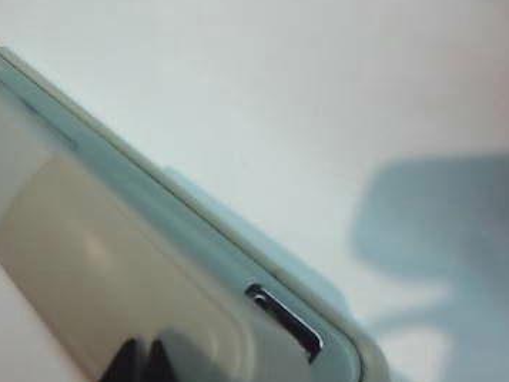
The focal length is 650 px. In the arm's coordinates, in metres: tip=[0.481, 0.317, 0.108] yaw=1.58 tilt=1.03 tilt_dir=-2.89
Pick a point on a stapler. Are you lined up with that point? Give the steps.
Stapler: pixel (120, 255)
Spot straight below the gripper: (170, 359)
Gap right in the image ≈ -0.011 m
Gap up in the image ≈ 0.017 m
Image right, in the arm's axes = (cos(yaw), sin(yaw)) = (cos(1.58), sin(1.58)) = (-0.009, 1.000)
Image up, in the arm's axes = (-sin(yaw), cos(yaw)) = (-1.000, -0.009)
Move = gap right * image right + gap up * image up = -0.011 * (-0.009, 1.000) + 0.017 * (-1.000, -0.009) = (-0.017, -0.011) m
Goal = tip + move = (0.481, 0.317) + (-0.017, -0.011) = (0.464, 0.306) m
Length of the move = sqrt((-0.017)^2 + (-0.011)^2) = 0.02025 m
Lined up (within 0.02 m)? 0.02025 >= 0.02, so no
